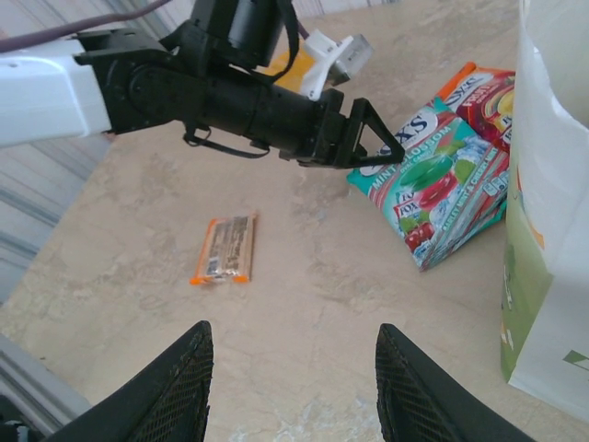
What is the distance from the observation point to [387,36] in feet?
1.789

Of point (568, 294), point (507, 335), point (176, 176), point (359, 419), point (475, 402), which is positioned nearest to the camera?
point (475, 402)

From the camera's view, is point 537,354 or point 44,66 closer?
point 537,354

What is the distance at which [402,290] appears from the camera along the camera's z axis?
0.349 meters

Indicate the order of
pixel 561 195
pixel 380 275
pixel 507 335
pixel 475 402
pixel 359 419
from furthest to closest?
pixel 380 275
pixel 359 419
pixel 507 335
pixel 561 195
pixel 475 402

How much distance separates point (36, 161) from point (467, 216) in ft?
2.527

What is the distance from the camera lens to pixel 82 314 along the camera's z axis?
531mm

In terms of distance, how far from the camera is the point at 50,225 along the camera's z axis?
74.0cm

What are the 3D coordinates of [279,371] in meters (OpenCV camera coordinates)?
(-0.013, 0.153, 0.362)

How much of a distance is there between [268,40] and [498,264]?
0.901ft

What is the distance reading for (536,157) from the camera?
106 mm

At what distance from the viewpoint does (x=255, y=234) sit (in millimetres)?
464

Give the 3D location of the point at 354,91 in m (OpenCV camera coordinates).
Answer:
(0.089, -0.182, 0.517)

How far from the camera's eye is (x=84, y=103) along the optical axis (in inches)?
9.64

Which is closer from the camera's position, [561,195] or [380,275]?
[561,195]

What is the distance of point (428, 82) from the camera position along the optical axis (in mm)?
466

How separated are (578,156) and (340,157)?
25.4 centimetres

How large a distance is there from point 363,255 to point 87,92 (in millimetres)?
285

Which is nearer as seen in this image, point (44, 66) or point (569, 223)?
point (569, 223)

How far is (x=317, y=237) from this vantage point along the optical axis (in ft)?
1.382

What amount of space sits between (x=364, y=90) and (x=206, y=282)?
0.338m

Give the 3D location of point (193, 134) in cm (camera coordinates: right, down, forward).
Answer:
(-8.1, -6.9, 29.7)

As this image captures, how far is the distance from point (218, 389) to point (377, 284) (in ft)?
0.657
